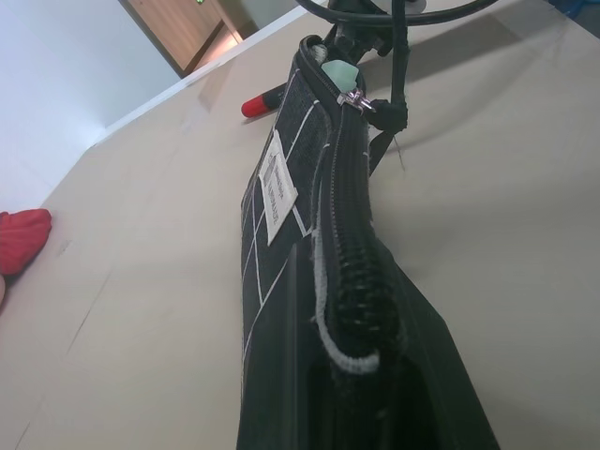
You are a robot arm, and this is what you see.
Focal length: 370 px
| depth at pixel (464, 247) | 0.15 metres |
| pixel (476, 176) depth estimate | 0.17 metres |
| sensor-to-pixel (282, 238) distance | 0.12 metres |
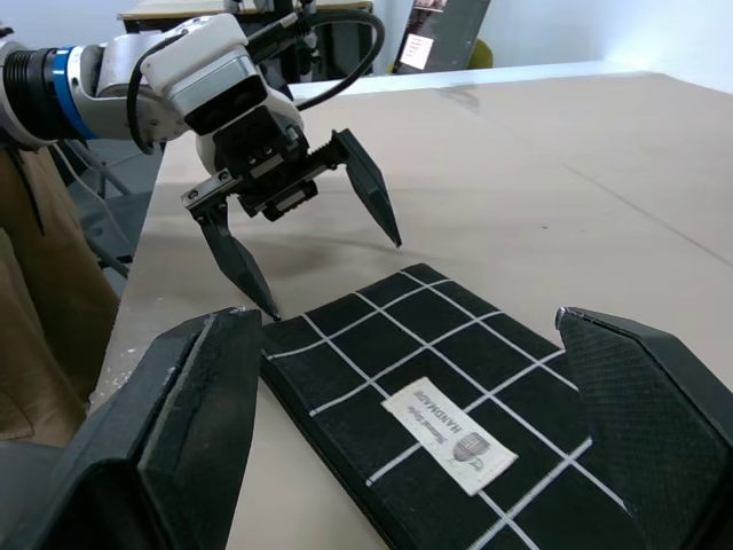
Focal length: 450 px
| depth at pixel (87, 99) | 0.28 metres |
| pixel (444, 533) depth estimate | 0.15 metres |
| sensor-to-pixel (316, 502) distance | 0.18 metres |
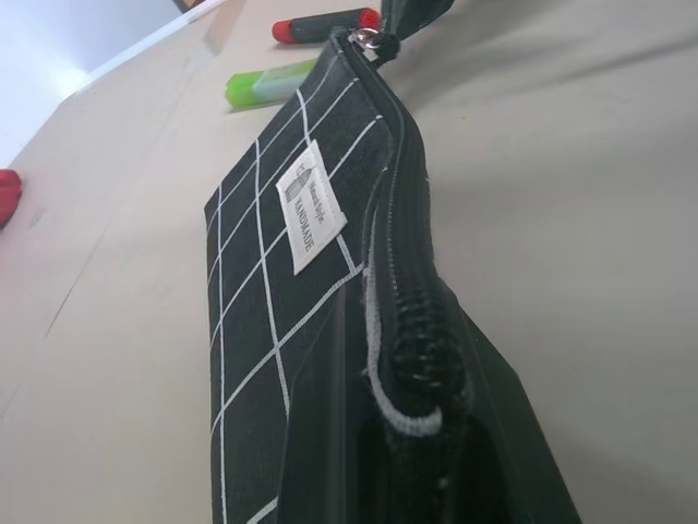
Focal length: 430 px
| depth at pixel (458, 376) | 0.06 metres |
| pixel (313, 306) depth estimate | 0.12 metres |
| sensor-to-pixel (265, 420) distance | 0.12 metres |
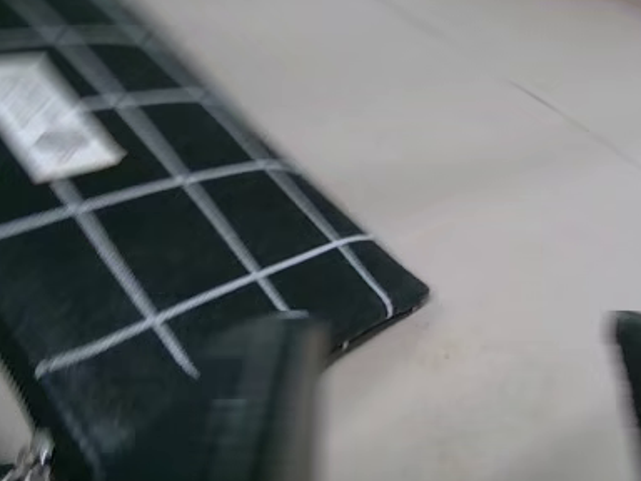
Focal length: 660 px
| depth at pixel (5, 89) | 0.22 metres |
| pixel (131, 227) depth estimate | 0.19 metres |
| sensor-to-pixel (361, 214) distance | 0.24 metres |
